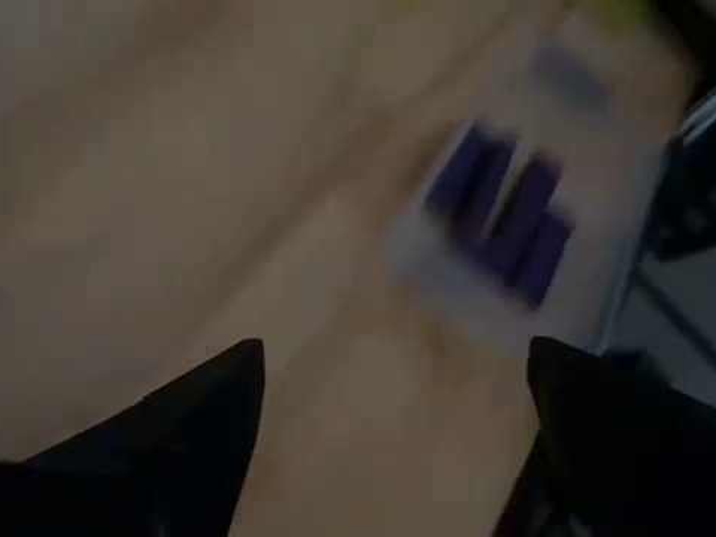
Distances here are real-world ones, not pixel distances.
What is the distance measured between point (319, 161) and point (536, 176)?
0.168m

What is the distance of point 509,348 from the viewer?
32.1 cm

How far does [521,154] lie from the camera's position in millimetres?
384

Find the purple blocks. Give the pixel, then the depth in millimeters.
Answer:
(512,211), 342 millimeters

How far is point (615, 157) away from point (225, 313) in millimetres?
371

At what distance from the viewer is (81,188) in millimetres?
243

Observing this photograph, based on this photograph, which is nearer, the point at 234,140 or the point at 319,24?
the point at 234,140

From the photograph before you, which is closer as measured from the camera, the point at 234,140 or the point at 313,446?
the point at 313,446

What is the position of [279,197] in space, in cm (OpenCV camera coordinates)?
(-4.7, -4.2, 28.7)

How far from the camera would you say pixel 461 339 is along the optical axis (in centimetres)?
30.8

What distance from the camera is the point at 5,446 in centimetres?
19.9

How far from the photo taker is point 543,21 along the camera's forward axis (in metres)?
0.453

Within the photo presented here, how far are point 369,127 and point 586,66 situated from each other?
26.4 centimetres

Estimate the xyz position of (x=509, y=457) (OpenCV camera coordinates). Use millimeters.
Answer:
(93, 116, 297)

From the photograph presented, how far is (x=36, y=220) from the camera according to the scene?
0.230 metres

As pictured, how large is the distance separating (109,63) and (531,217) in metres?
0.287

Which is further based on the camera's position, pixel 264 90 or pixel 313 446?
pixel 264 90

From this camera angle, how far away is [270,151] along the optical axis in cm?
29.4
